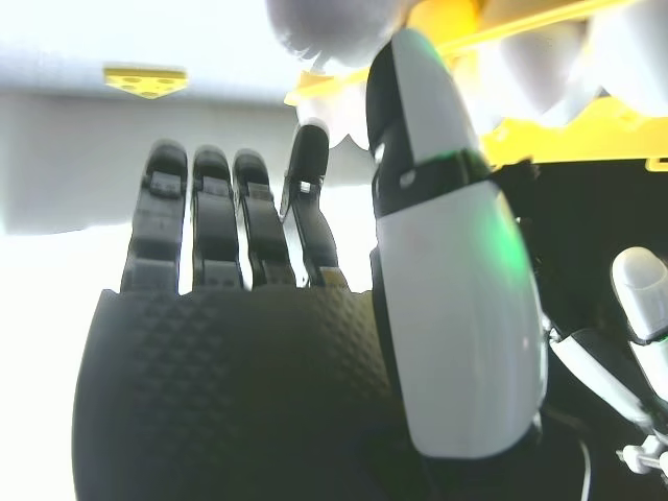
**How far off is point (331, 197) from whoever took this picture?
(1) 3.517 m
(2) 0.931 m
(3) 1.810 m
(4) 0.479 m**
4

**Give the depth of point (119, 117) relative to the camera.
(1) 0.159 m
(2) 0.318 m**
2

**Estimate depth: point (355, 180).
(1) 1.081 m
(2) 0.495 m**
2

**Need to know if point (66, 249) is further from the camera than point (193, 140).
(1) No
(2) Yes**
1

